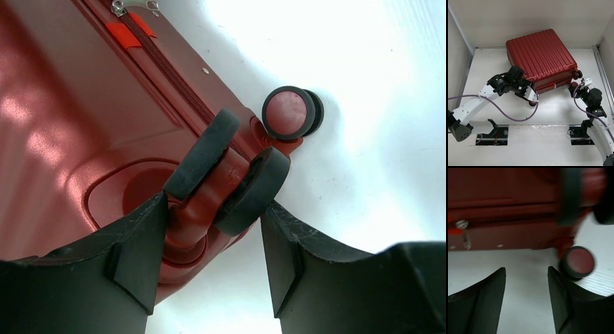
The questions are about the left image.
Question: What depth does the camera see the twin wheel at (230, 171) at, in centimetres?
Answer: 12.8 cm.

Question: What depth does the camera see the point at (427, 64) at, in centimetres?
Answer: 25.4 cm.

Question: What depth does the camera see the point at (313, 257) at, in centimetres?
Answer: 6.6 cm.

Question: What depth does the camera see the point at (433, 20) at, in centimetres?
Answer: 24.4 cm.

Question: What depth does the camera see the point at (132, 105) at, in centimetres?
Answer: 19.6 cm.

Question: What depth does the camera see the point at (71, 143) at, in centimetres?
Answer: 16.3 cm.

